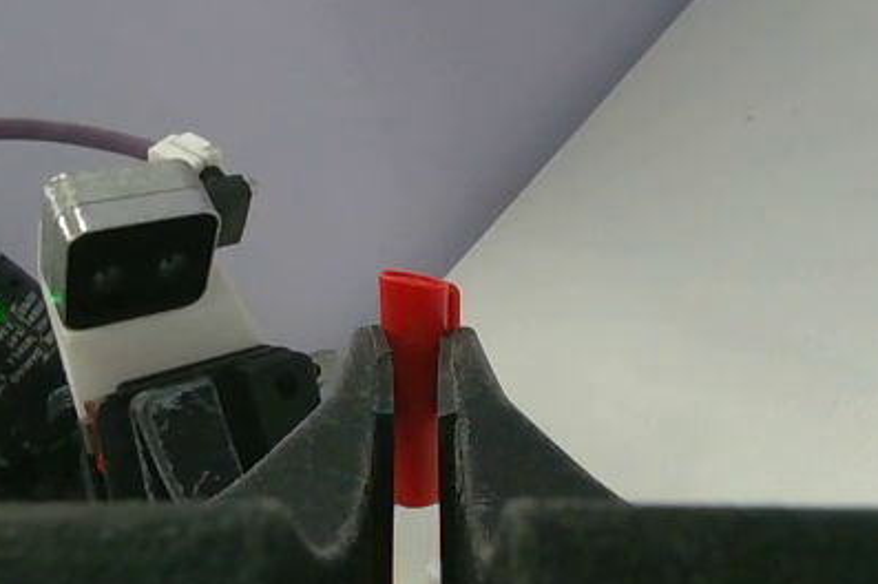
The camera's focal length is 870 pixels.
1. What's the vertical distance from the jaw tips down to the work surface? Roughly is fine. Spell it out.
Ten inches.
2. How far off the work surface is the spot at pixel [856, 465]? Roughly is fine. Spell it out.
Zero inches.
